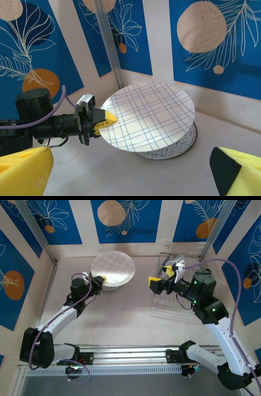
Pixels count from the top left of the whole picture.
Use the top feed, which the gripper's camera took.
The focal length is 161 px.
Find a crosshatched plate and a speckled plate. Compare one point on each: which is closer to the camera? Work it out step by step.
Crosshatched plate: at (154, 115), depth ≈ 40.5 cm
Speckled plate: at (179, 149), depth ≈ 55.6 cm
Comparison: 40.5 < 55.6
Closer: crosshatched plate
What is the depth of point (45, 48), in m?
0.705
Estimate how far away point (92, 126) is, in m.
0.384
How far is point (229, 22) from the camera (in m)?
0.479
